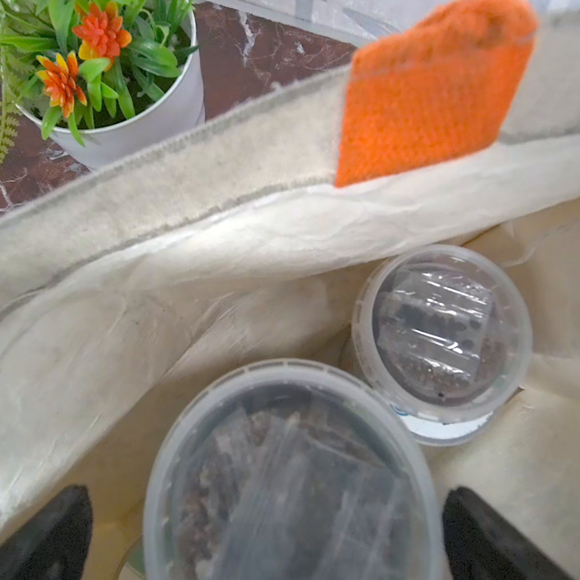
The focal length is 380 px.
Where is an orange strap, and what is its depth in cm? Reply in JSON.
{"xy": [434, 80], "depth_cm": 7.6}
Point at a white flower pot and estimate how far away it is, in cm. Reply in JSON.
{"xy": [176, 114], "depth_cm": 25.4}
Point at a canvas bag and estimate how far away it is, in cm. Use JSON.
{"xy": [194, 262], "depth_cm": 11.6}
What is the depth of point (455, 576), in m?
0.088
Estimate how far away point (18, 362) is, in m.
0.119
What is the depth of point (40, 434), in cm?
13.0
